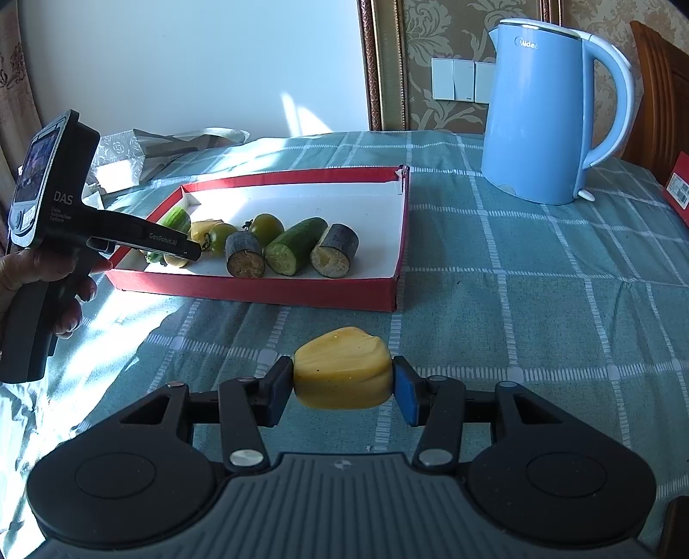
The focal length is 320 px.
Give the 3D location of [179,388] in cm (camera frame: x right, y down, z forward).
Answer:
(-4.7, 3.0, 8.1)

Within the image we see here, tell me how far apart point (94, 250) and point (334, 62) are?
0.637 m

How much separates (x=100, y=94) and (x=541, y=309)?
1.200 metres

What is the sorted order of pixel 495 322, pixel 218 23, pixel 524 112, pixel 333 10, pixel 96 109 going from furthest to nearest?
pixel 96 109 → pixel 218 23 → pixel 333 10 → pixel 524 112 → pixel 495 322

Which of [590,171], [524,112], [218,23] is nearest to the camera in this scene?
[524,112]

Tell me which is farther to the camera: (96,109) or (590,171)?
(96,109)

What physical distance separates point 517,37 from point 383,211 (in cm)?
27.1

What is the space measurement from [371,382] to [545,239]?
275 millimetres

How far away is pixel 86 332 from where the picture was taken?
0.262 metres

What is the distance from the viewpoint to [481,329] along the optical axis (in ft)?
0.727

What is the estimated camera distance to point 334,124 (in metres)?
0.699

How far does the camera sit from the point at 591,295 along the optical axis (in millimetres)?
226

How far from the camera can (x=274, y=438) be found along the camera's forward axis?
0.182 m

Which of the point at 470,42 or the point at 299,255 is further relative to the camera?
the point at 470,42

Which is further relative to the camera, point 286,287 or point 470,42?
point 470,42

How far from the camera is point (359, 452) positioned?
0.561 feet

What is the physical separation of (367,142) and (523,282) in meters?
0.383

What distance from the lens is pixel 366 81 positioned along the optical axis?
534 millimetres

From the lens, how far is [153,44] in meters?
0.561

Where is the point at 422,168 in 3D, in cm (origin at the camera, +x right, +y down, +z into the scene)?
(11.1, -16.3, 41.6)

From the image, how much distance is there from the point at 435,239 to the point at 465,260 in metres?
0.041

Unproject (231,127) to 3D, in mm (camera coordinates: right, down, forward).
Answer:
(-290, -417, 735)

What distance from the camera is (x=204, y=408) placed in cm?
8.2
